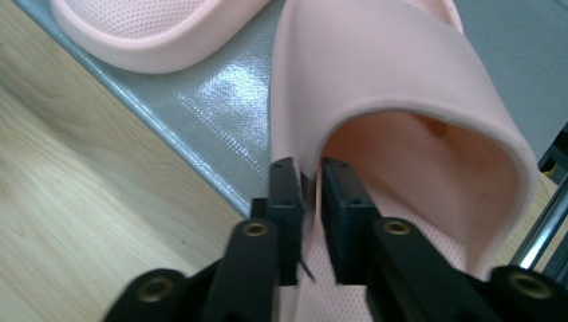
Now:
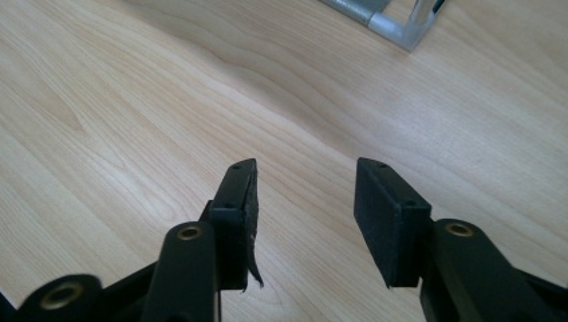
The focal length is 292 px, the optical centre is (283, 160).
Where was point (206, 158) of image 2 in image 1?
out of view
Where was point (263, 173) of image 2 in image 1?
out of view
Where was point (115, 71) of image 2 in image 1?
hidden
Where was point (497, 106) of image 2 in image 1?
out of view
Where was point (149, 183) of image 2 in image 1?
out of view
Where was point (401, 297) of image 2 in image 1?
out of view
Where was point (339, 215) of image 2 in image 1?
out of view
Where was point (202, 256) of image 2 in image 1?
on the gripper
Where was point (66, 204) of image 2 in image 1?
out of view
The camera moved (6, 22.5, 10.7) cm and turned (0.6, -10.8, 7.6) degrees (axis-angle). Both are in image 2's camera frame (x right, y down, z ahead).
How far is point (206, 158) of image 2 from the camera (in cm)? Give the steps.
In image 1: out of view, so can't triangulate
Estimated depth ≈ 20.4 cm
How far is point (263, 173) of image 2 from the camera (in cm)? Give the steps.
In image 1: out of view, so can't triangulate
Estimated depth ≈ 19.7 cm
